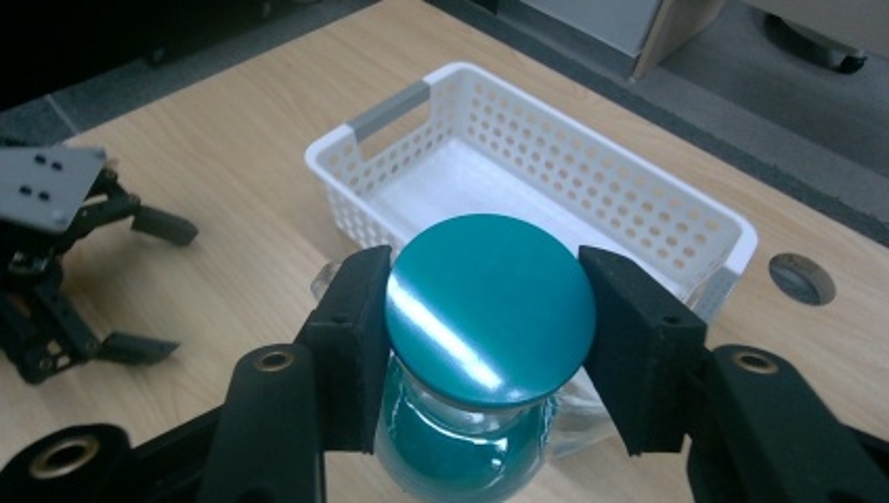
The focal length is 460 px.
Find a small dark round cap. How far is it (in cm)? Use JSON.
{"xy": [801, 277], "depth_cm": 37.5}
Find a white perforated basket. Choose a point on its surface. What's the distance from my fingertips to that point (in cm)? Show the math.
Where the fingertips would meet: pixel (479, 286), depth ≈ 11.2 cm
White perforated basket: pixel (669, 208), depth ≈ 32.5 cm
Ahead = object depth - fingertip depth = 32.5 - 11.2 = 21.3 cm
Right of the fingertips ≈ 15.4 cm
Down from the fingertips ≈ -4.0 cm
Distance = sqrt(ahead^2 + right^2 + down^2) = sqrt(21.3^2 + 15.4^2 + (-4.0)^2) = 26.6 cm
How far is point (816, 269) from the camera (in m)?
0.37
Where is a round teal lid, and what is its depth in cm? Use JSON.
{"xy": [485, 309], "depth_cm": 8.2}
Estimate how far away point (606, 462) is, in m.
0.28
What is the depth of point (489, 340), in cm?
7.9
